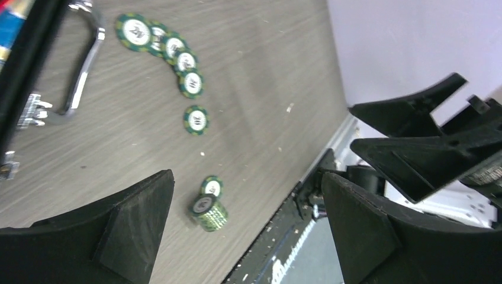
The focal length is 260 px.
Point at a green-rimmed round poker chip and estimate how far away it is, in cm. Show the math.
Location: (190, 84)
Opposite edges: (190, 68), (192, 98)
Apparent size = √((192 - 190)² + (98 - 68)²) = 30 px
Real size ≈ 3.8 cm
Depth = focal length · real size / apparent size = 260 · 3.8 / 30 = 32.9 cm
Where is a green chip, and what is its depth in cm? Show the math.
Location: (133, 29)
Opposite edges: (116, 32), (152, 32)
Apparent size = 152 - 116 = 36 px
Real size ≈ 3.7 cm
Depth = focal length · real size / apparent size = 260 · 3.7 / 36 = 26.7 cm
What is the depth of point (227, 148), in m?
0.39
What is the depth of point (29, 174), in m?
0.21
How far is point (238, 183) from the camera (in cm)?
41.2
